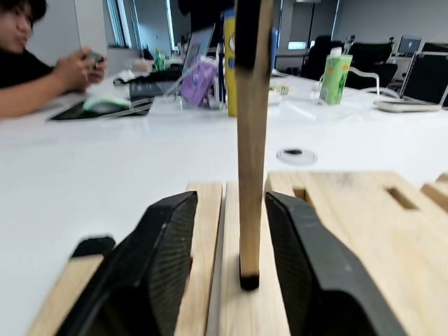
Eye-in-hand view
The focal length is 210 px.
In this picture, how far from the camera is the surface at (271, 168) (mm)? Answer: 291 millimetres
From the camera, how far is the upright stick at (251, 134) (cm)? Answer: 7.3 centimetres
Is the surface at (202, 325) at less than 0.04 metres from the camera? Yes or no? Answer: no
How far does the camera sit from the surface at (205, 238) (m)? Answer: 0.155 metres
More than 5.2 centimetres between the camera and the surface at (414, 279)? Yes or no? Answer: yes
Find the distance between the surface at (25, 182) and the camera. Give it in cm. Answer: 25.5 centimetres
